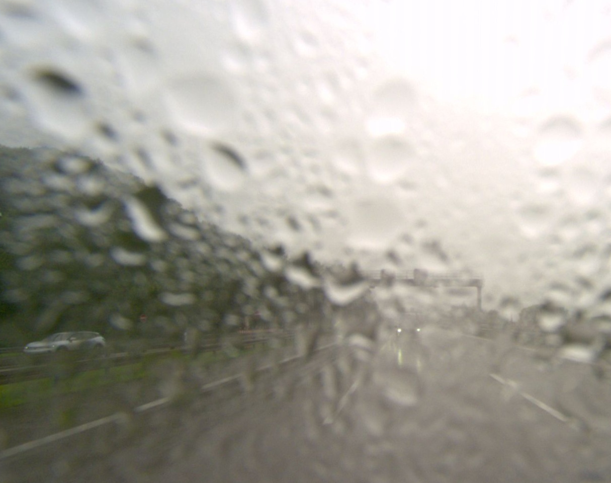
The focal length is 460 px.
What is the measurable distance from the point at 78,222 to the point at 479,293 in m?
65.2

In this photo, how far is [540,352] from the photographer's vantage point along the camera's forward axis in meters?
18.3

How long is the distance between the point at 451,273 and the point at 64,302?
6310cm

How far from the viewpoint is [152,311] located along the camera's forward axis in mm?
54466

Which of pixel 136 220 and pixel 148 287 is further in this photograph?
pixel 136 220

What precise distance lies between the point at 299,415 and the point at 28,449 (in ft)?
12.7

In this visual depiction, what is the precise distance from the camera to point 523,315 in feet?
99.2

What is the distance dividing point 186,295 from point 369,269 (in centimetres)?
2365

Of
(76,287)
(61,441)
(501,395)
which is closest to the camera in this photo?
(61,441)

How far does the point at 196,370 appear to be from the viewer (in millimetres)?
18247

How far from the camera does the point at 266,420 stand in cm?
779

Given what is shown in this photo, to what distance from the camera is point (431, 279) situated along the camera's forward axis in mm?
50074

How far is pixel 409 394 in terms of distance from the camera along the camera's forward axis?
906 cm

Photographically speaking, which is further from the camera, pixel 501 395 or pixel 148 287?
pixel 148 287

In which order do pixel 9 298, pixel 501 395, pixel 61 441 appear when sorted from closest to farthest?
pixel 61 441
pixel 501 395
pixel 9 298

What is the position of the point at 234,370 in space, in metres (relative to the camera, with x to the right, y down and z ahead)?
(-2.44, 4.70, 16.89)

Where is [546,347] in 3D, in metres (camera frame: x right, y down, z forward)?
(12.32, 5.24, 20.93)

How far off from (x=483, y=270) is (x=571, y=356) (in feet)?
113

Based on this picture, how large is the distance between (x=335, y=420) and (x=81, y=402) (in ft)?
23.8

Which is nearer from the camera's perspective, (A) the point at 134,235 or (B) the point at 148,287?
(B) the point at 148,287

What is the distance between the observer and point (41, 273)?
2990 inches

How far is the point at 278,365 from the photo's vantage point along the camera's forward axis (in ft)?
60.2

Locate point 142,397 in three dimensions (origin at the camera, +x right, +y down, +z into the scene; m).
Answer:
(-3.72, 3.73, 11.30)
